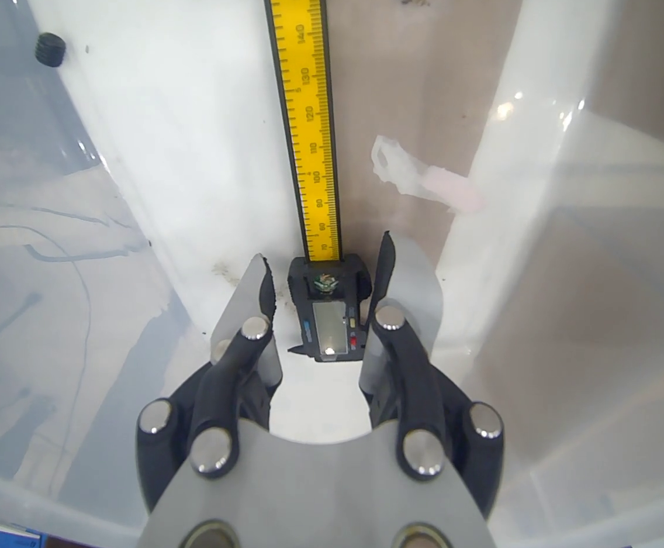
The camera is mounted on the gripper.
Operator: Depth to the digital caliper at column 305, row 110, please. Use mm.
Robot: 79 millimeters
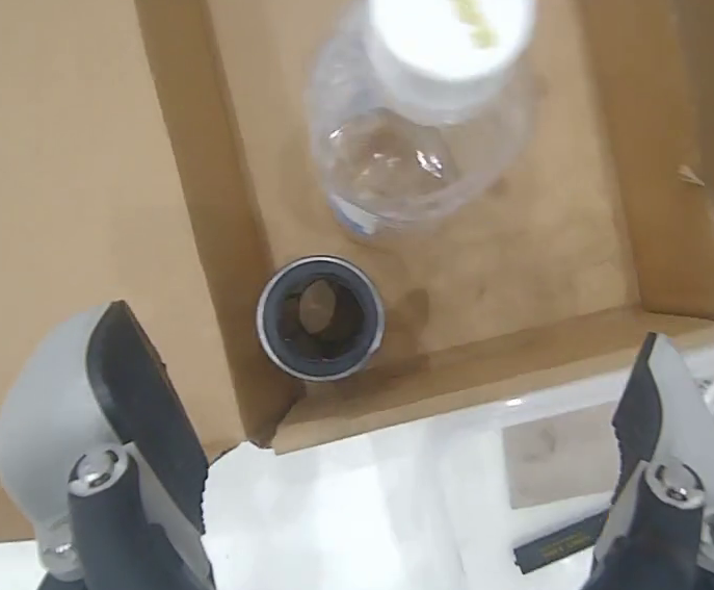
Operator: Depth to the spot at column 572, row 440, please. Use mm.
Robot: 273 millimeters
